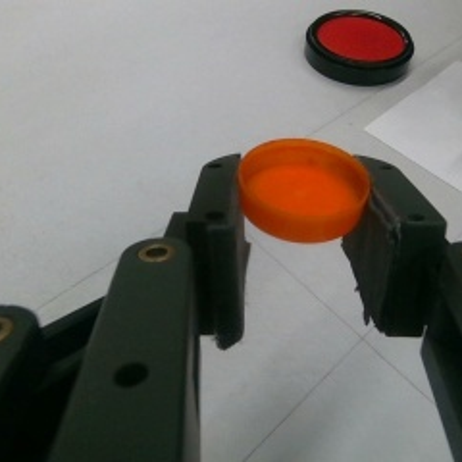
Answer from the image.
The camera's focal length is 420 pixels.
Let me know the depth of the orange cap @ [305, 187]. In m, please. 0.10 m.
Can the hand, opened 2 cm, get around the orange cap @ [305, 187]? No.
